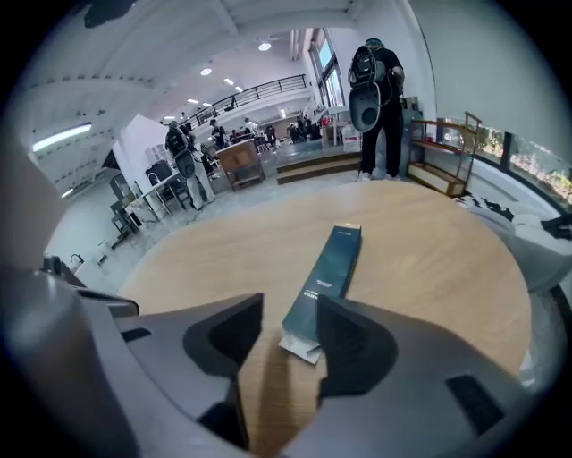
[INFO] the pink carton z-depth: not in this picture
